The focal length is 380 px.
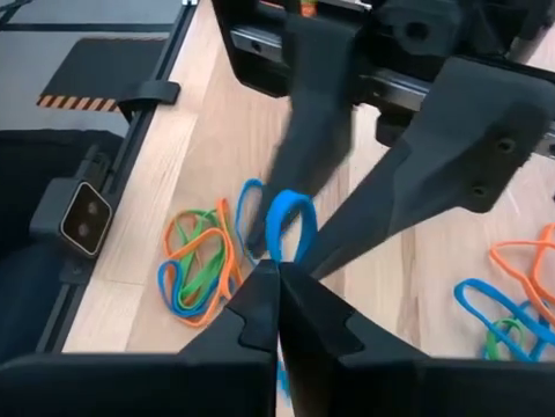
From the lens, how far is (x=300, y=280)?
0.295ft

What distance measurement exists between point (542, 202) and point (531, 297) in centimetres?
7.6

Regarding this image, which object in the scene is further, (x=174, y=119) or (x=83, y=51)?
(x=83, y=51)

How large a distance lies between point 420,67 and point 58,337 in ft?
0.883

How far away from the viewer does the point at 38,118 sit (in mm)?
1465

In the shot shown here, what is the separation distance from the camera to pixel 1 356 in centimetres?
46.7

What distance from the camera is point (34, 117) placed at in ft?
4.828

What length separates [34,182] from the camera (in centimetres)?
54.7

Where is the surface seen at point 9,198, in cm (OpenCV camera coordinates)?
(-40.9, -1.5, 53.5)

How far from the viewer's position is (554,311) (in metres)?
0.243

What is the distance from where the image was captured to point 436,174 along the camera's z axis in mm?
115

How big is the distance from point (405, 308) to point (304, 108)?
16.7 cm

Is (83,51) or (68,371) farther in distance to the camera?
(83,51)

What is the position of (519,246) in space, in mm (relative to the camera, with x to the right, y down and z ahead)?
(163, 26, 265)

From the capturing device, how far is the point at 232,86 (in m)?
0.361

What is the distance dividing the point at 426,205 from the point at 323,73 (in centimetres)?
5.7

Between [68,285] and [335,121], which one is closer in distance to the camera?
[335,121]

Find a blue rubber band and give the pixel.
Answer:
(290, 226)
